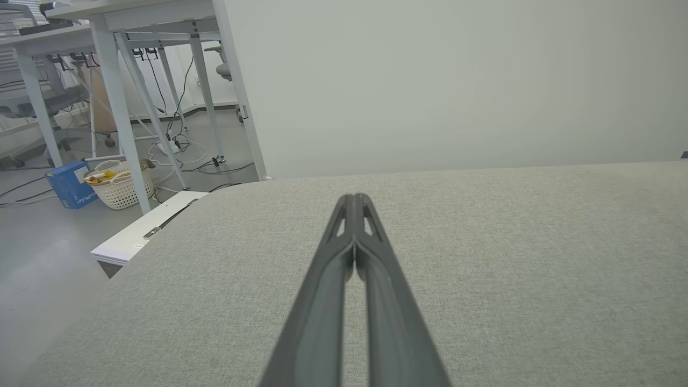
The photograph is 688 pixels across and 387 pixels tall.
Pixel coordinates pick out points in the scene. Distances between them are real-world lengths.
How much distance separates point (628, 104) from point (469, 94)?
37.3 centimetres

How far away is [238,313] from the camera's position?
0.830 ft

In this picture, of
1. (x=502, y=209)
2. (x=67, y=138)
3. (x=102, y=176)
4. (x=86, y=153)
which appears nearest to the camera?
(x=502, y=209)

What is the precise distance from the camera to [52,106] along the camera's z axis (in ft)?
6.14

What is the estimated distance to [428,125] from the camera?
66.7 cm

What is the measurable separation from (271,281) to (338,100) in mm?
501

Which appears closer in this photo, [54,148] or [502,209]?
[502,209]

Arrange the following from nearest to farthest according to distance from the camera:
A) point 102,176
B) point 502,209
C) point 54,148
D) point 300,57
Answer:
point 502,209
point 300,57
point 102,176
point 54,148

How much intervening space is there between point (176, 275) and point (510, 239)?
15.50 inches

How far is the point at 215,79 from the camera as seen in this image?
2775 mm

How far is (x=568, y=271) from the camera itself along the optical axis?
249mm

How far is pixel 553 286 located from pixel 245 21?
73.1 centimetres

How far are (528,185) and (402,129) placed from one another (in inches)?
13.36

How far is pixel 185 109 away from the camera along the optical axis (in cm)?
281.5

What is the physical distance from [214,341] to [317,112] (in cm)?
56.2

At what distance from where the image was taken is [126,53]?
1.09m

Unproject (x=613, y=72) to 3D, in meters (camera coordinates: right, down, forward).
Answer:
(0.602, -0.247, 0.557)

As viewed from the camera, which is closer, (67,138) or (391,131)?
(391,131)

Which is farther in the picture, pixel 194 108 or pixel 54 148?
pixel 194 108

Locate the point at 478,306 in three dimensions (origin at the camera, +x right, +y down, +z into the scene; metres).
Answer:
(0.120, 0.111, 0.231)

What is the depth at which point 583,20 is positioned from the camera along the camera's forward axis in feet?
1.70

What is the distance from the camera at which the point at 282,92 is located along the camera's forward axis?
671 mm

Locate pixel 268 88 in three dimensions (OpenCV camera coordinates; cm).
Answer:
(-19.5, -24.3, 67.2)
